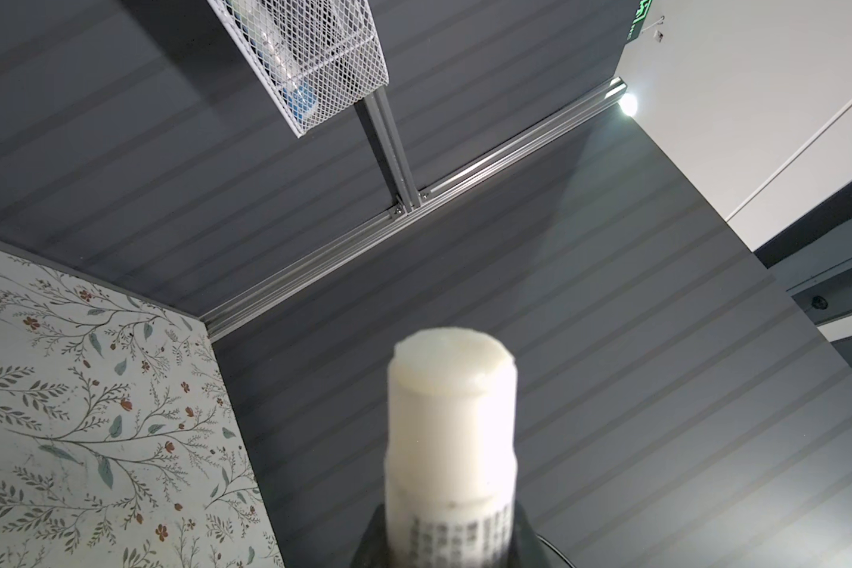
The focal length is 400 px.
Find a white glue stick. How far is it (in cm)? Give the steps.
Position in the image: (452, 464)
Endpoints: (386, 491), (514, 491)
Span in pixels = 514 - 386 = 128 px
Physical span ≈ 2.4 cm
Depth = focal length × physical span / span in pixels = 400 × 2.4 / 128 = 7.5 cm
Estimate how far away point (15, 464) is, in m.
0.354
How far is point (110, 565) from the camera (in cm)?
38.5
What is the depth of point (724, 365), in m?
0.661
